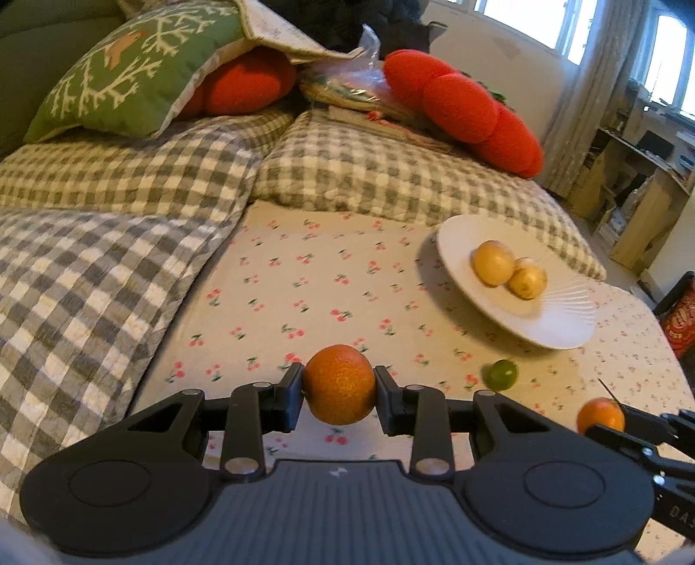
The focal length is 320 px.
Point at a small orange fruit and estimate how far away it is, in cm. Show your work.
Location: (339, 375)
Opposite edges: (329, 346), (349, 424)
Size in the image = √((349 − 329)² + (424 − 346)²) = 81 px
True size ≈ 3.5 cm
Distance from the camera = focal length × true size ÷ size in the image = 320 × 3.5 ÷ 81 = 13.8 cm
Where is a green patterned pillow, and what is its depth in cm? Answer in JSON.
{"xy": [136, 79], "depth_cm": 26.9}
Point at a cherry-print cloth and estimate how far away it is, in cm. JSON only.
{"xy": [298, 283], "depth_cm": 30.3}
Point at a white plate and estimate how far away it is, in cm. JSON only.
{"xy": [560, 318], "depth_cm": 30.5}
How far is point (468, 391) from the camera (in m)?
0.25
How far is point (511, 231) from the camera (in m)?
0.38
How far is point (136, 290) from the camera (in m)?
0.20
